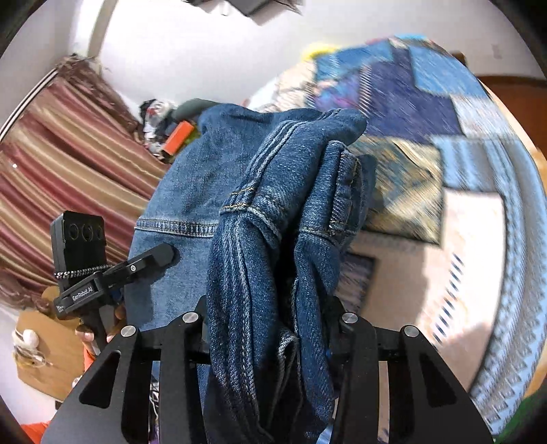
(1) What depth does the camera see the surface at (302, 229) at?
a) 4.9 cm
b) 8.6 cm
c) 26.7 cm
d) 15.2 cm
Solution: b) 8.6 cm
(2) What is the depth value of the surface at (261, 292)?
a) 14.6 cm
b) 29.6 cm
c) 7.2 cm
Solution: c) 7.2 cm
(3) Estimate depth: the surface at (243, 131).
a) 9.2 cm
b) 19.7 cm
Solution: b) 19.7 cm
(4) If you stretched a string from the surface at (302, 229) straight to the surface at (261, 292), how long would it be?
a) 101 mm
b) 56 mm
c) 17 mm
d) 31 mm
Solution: d) 31 mm
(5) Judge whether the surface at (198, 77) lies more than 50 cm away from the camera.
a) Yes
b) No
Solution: a) Yes
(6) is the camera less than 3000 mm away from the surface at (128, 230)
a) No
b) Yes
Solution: b) Yes
